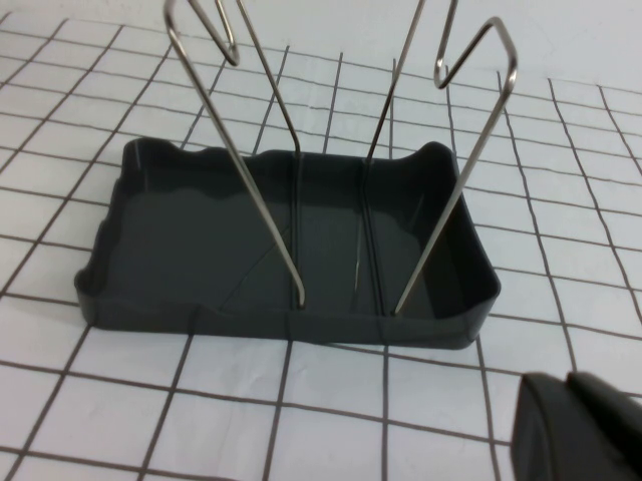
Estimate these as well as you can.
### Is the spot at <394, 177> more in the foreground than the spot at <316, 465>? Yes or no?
no

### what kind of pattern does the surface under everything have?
it has a grid of dark lines that form squares.

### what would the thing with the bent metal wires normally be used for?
it looks like a rack for holding or draining things, with a base that could catch drips.

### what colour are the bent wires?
shiny silver

